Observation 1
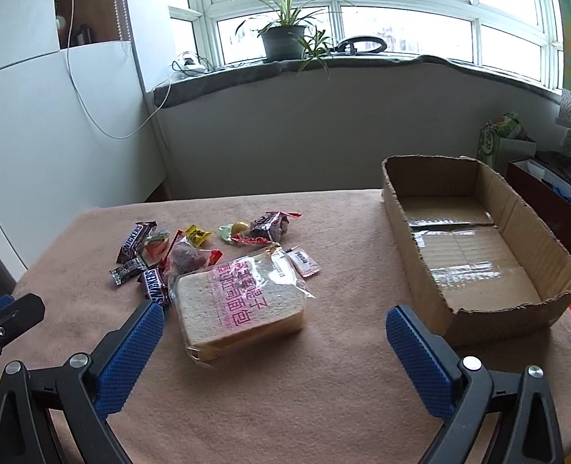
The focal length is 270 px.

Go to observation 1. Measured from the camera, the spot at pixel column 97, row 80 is 504 mm away.
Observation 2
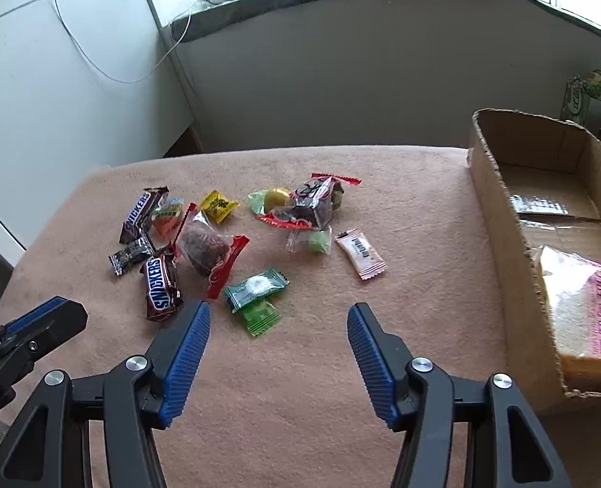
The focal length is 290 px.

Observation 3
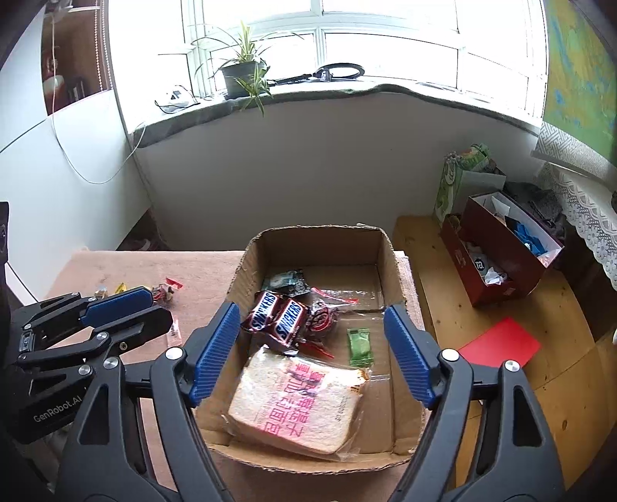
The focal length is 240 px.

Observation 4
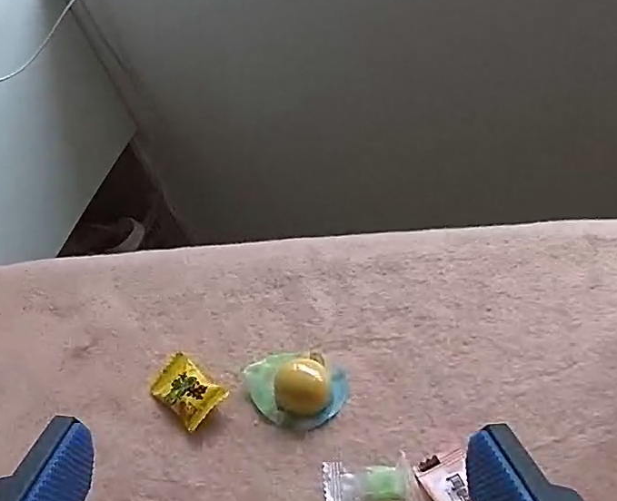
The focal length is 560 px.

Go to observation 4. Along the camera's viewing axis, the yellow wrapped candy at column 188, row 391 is 274 mm out.
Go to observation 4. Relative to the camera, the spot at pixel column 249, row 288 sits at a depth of 325 mm.
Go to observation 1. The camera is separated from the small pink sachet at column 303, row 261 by 292 mm.
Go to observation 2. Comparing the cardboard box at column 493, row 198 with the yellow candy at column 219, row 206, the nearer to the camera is the cardboard box.
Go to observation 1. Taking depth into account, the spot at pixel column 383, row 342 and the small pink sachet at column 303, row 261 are 125 mm apart.
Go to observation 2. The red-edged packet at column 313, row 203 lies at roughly 228 mm from the camera.
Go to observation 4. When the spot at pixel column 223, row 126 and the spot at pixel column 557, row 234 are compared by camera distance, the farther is the spot at pixel column 223, row 126.
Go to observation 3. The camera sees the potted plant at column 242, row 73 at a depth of 561 mm.
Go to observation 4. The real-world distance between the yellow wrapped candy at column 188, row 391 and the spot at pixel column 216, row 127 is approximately 602 mm.
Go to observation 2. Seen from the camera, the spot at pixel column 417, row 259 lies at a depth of 214 mm.
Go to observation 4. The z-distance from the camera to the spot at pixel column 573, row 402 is 217 mm.
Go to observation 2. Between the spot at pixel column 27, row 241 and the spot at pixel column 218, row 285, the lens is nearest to the spot at pixel column 218, row 285.
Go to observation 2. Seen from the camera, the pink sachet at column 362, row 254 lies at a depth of 220 mm.
